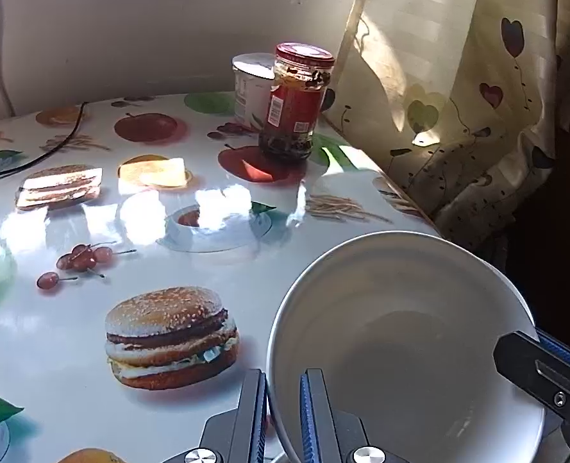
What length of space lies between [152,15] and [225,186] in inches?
12.85

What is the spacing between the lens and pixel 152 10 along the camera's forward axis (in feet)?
1.638

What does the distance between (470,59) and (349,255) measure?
0.612 metres

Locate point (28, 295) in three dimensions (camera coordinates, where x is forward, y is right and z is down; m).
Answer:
(0.255, -0.198, 0.044)

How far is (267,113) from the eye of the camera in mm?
446

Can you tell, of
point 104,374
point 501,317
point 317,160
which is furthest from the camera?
point 317,160

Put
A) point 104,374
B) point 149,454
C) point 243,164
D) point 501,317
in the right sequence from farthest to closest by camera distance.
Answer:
point 243,164, point 104,374, point 149,454, point 501,317

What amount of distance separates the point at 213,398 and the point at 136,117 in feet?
1.327

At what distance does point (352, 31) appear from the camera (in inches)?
21.98

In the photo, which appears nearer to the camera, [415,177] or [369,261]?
[369,261]

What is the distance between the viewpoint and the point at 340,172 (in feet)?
1.555

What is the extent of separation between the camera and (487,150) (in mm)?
612

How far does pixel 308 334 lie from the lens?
14.2 cm

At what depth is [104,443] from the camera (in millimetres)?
191

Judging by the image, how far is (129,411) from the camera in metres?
0.211

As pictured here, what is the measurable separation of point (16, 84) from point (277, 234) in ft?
1.543

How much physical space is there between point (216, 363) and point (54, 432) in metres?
0.119

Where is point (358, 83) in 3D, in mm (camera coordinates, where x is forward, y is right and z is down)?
(593, 116, -238)

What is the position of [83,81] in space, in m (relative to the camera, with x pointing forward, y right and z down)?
(0.517, -0.304, -0.238)

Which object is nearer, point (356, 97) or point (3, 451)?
point (3, 451)

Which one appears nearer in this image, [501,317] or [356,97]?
[501,317]

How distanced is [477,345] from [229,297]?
193 mm

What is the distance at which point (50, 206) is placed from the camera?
13.12 inches
